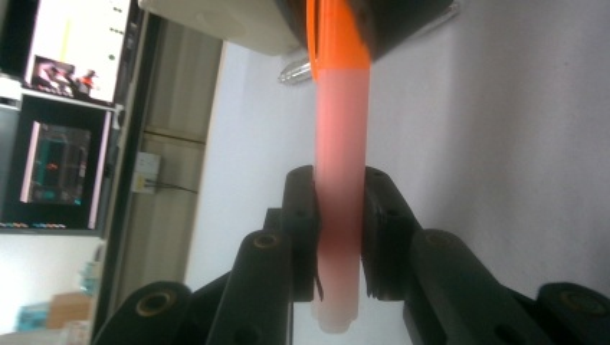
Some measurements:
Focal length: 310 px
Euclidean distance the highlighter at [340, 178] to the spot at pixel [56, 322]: 2048 mm
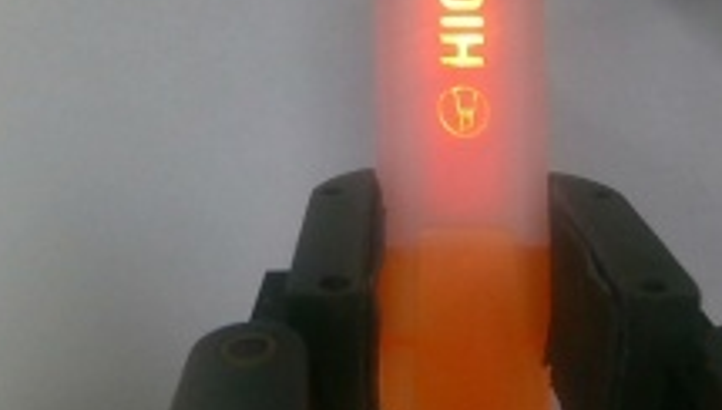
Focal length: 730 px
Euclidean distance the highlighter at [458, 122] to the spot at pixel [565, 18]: 85 mm
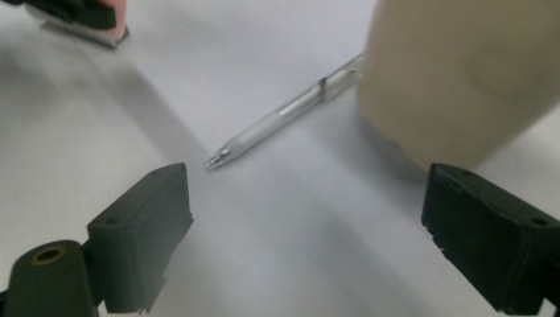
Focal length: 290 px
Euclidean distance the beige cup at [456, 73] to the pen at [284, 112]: 98 mm
